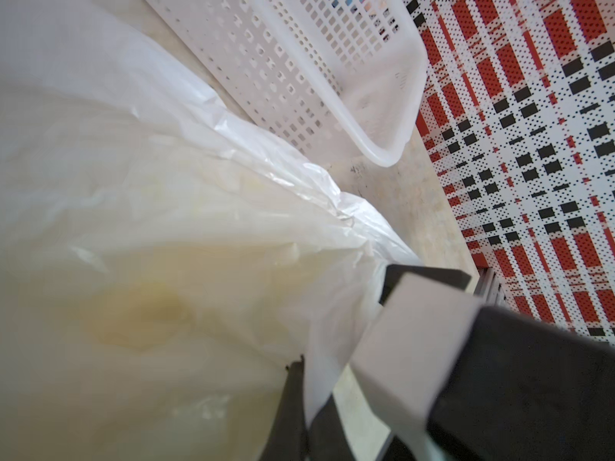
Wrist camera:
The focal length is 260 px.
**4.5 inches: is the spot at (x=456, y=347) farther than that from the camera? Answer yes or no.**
No

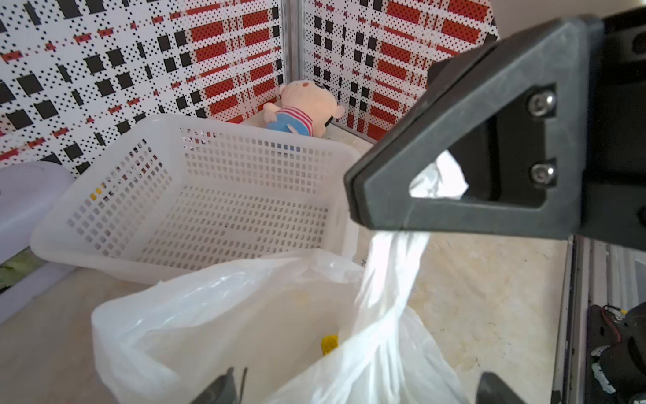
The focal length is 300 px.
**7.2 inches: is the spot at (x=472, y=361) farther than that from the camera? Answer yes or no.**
Yes

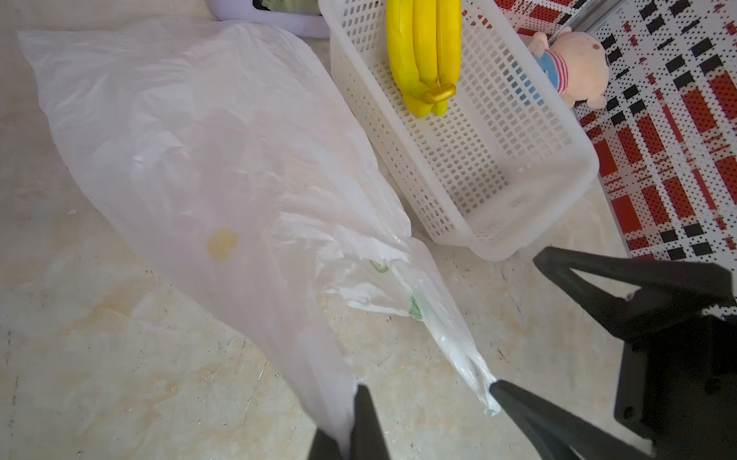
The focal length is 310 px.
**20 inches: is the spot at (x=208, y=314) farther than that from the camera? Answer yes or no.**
No

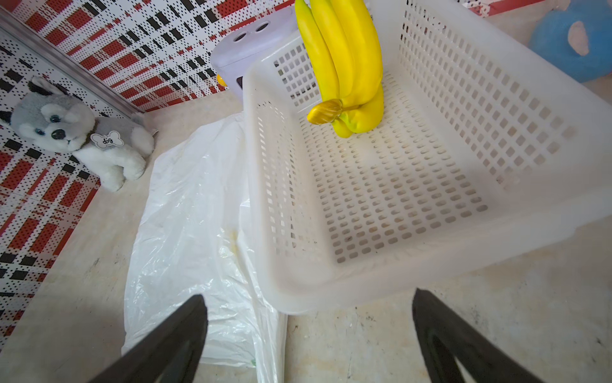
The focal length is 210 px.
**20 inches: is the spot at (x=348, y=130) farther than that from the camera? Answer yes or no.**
No

